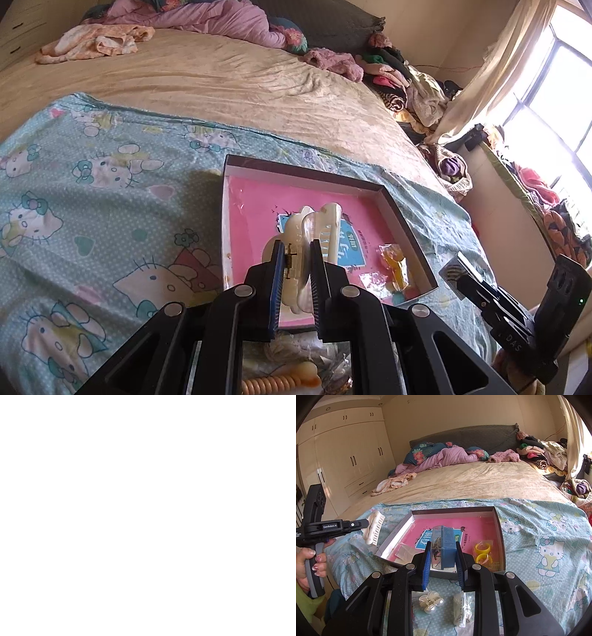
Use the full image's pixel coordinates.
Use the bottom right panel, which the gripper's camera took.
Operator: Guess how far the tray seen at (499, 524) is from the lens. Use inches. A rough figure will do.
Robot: Around 10 inches
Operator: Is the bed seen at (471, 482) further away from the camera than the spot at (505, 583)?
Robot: Yes
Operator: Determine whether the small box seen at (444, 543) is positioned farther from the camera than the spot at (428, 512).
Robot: No
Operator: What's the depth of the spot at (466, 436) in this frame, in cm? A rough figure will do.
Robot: Around 157 centimeters
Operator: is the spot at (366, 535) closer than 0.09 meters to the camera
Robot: No
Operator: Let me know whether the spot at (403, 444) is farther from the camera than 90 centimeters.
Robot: Yes
